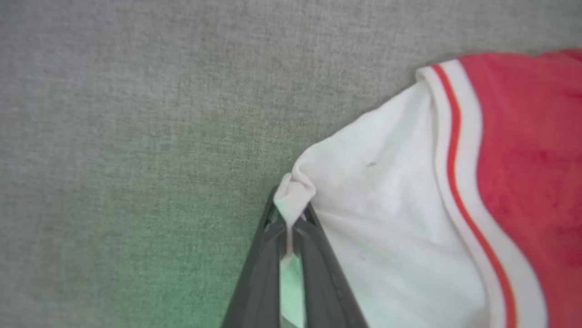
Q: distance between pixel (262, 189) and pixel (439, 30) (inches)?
5 inches
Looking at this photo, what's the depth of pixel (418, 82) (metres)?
0.11 metres
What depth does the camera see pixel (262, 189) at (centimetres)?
10 centimetres
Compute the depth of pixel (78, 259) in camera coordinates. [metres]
0.10 metres
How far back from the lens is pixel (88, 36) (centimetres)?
10 centimetres
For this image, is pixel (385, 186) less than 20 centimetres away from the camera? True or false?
true
